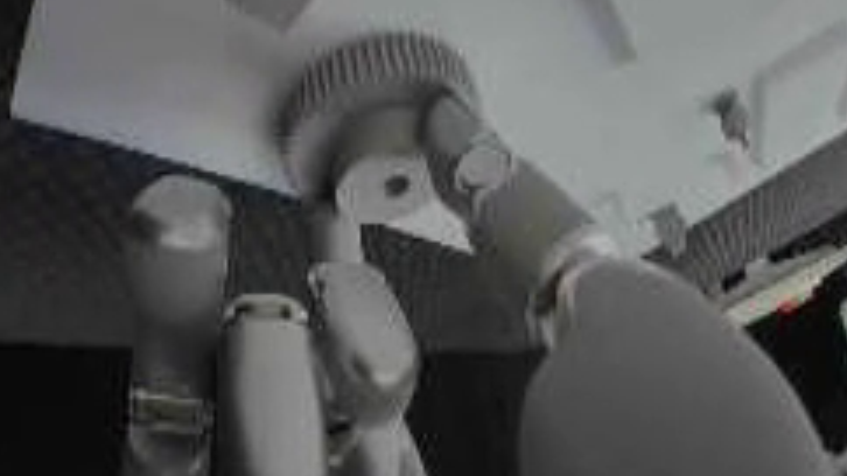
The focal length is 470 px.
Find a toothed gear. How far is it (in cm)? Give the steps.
Pixel: (390, 68)
Edge pixels: (282, 146), (453, 51)
Size in pixels = √((453 - 282)² + (146 - 51)²) = 196 px
Physical size ≈ 4.9 cm
Distance = focal length · physical size / size in pixels = 470 · 4.9 / 196 = 11.8 cm
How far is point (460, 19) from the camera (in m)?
0.114
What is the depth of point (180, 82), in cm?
10.0
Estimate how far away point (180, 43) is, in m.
0.091
